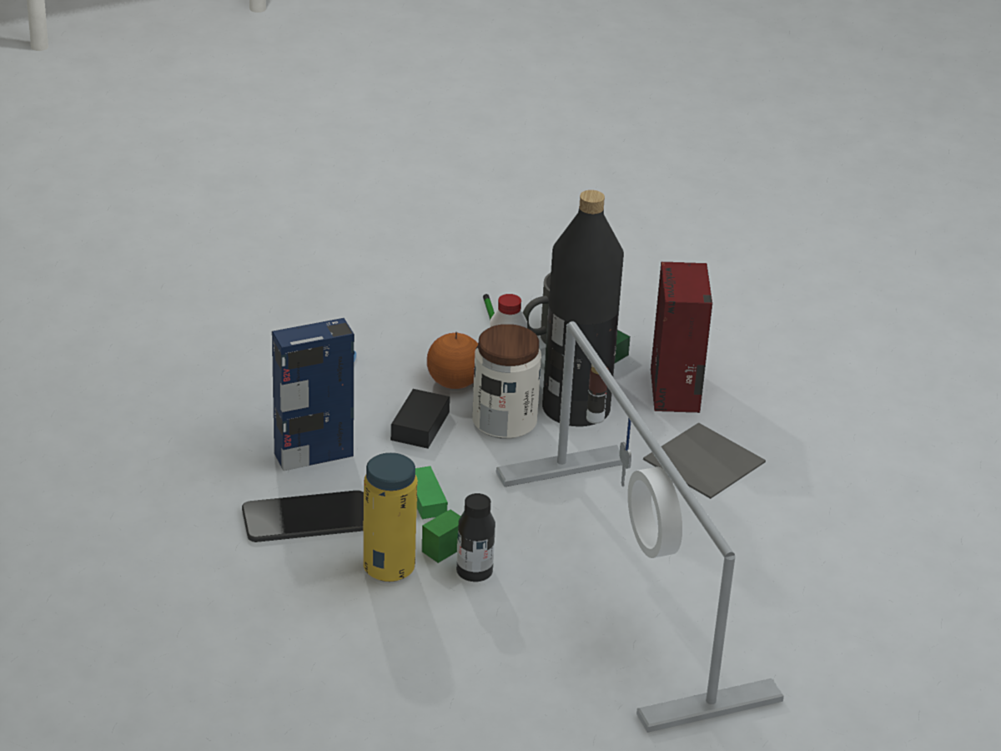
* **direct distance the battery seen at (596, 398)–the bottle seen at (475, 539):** 0.7 feet.
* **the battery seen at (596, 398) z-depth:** 8.4 feet.
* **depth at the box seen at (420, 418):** 9.0 feet.
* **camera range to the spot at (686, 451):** 9.1 feet.
